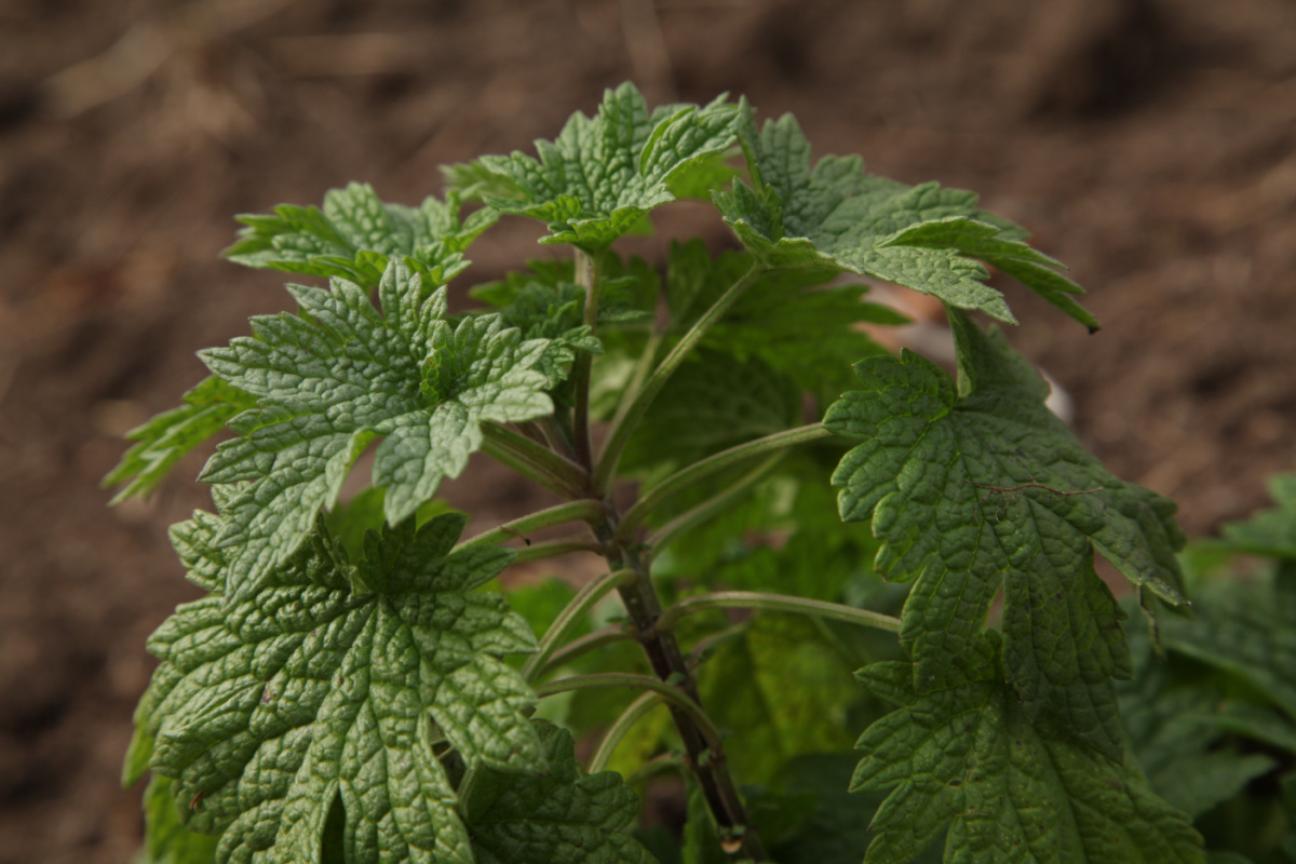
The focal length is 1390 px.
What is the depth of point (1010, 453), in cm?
24.2
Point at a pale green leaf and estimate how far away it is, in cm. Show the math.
Location: (356, 407)
Opposite edges: (212, 482), (514, 329)
Size in the image = √((514 - 212)² + (482 - 329)²) = 339 px
Physical size ≈ 5.5 cm
Depth = focal length · physical size / size in the image = 1390 · 5.5 / 339 = 22.6 cm
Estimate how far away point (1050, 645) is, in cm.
23.2
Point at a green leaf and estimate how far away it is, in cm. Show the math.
Location: (999, 527)
Opposite edges: (887, 361), (1120, 757)
Size in the image = √((1120 - 887)² + (757 - 361)²) = 459 px
Physical size ≈ 7.8 cm
Depth = focal length · physical size / size in the image = 1390 · 7.8 / 459 = 23.6 cm
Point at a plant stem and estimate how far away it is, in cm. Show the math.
Location: (777, 606)
Opposite edges: (667, 609), (899, 619)
Size in the image = √((899 - 667)² + (619 - 609)²) = 232 px
Physical size ≈ 4.3 cm
Depth = focal length · physical size / size in the image = 1390 · 4.3 / 232 = 25.8 cm
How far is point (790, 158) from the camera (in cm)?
27.6
